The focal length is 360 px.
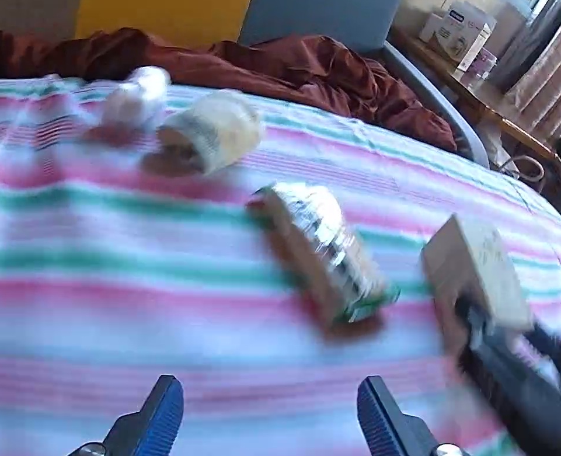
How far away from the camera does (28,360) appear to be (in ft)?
0.415

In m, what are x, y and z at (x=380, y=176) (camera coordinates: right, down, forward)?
(0.099, -0.053, 0.346)

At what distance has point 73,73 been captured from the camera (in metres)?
0.302

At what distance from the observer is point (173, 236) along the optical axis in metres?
0.205

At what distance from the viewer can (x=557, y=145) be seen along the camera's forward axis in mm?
1314

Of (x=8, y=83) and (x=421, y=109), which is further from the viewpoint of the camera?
(x=421, y=109)

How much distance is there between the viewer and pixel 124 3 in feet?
2.083

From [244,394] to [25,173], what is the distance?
202mm

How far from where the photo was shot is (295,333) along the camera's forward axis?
19.2 centimetres

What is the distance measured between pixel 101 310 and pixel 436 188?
35.8 centimetres

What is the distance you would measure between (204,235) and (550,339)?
24.4 cm

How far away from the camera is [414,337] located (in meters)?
0.223

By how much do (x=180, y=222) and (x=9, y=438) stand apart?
154mm

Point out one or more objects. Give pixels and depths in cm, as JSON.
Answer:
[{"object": "packet", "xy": [324, 251], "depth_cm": 21.7}, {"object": "carton", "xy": [481, 269], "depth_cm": 22.0}]

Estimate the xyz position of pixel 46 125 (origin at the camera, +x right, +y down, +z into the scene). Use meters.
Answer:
(-0.179, -0.088, 0.231)

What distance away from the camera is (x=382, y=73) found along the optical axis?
632mm

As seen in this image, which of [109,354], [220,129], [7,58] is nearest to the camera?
[109,354]

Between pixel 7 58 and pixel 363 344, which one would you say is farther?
pixel 7 58
